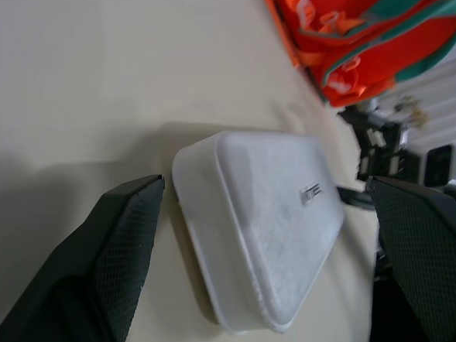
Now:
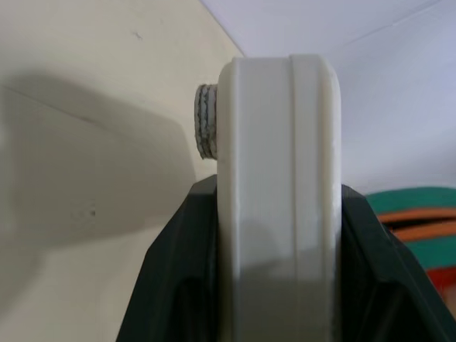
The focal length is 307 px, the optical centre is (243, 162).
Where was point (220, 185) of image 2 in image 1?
moved
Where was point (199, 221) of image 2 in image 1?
on the gripper
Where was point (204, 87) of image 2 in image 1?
moved
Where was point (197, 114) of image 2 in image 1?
moved
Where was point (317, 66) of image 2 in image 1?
moved
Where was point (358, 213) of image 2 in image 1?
on the gripper
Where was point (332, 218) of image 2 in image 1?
moved
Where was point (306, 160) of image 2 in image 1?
moved
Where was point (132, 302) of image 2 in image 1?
on the gripper
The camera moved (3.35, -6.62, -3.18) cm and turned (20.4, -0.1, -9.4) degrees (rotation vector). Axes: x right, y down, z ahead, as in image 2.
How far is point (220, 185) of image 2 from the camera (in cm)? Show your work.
Same point in image 1: it moved, so can't triangulate
Depth ≈ 6.8 cm
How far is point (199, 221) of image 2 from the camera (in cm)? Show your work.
Same point in image 1: it moves with the camera, so can't triangulate
Depth ≈ 6.7 cm
